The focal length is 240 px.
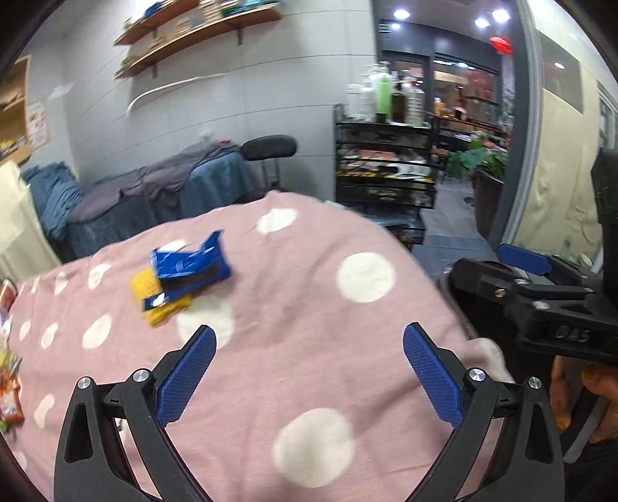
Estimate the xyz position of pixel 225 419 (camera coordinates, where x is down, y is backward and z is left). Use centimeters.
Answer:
(14.4, -16.8, 7.7)

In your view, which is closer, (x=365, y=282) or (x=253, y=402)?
(x=253, y=402)

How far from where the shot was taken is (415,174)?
2.175 ft

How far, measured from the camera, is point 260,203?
41.4 cm

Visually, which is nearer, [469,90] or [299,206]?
[299,206]

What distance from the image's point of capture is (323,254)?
0.293m

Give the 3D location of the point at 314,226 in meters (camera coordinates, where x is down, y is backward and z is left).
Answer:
(-0.047, -0.338, -0.006)

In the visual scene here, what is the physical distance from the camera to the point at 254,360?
0.760 feet

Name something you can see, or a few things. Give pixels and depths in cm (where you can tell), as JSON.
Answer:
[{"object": "black wire rack", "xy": [386, 174]}, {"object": "chair", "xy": [267, 149], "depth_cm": 116.5}]

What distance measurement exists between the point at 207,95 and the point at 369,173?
1.174 m

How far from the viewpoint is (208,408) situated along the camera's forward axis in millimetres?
177

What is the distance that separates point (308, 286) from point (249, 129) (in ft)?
4.234

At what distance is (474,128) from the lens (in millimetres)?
2945

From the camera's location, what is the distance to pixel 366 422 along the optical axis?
14.2cm

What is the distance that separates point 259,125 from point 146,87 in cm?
100.1

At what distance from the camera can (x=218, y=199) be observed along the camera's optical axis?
3.167ft

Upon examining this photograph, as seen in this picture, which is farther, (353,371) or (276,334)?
(276,334)

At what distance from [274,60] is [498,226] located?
1.815 m
